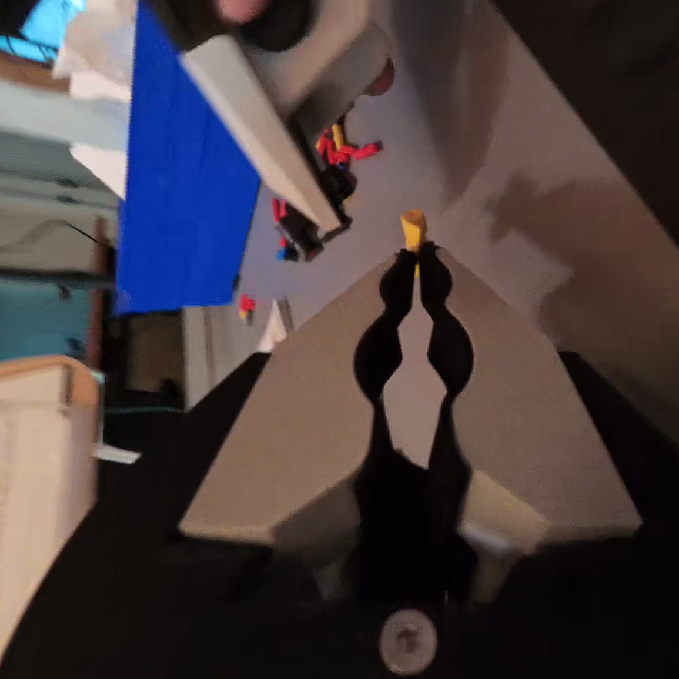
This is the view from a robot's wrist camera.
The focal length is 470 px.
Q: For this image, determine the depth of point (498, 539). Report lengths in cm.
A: 6.8 centimetres
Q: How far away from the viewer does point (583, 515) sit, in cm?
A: 6.3 centimetres
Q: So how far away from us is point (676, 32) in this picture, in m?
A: 0.080 metres
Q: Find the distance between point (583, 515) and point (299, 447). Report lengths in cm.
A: 4.4 centimetres
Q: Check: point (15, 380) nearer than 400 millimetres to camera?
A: No
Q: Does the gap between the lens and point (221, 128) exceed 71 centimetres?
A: No
